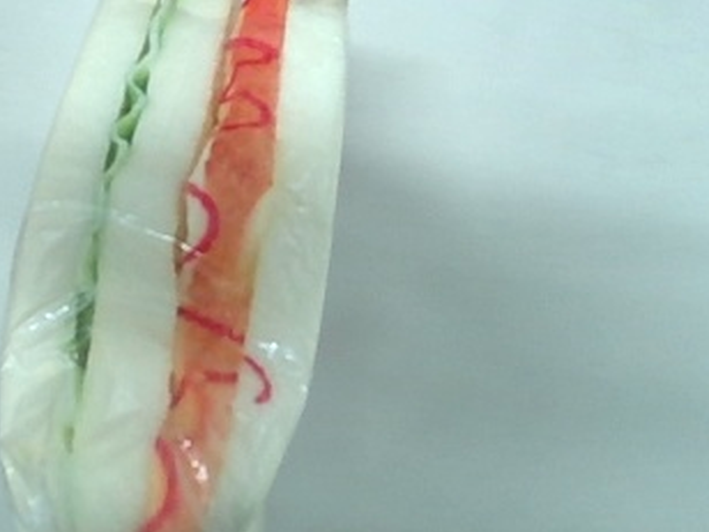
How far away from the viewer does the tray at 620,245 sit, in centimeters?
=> Roughly 27.8 centimeters.
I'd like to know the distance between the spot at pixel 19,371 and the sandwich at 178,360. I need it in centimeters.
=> Straight line: 2.2 centimeters.
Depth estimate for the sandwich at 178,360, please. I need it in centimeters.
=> About 12.1 centimeters.
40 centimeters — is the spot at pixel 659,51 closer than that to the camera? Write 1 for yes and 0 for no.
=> 1
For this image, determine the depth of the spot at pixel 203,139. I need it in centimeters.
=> It's 13.2 centimeters away.
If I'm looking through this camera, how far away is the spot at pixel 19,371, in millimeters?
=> The spot at pixel 19,371 sits about 119 millimeters away.
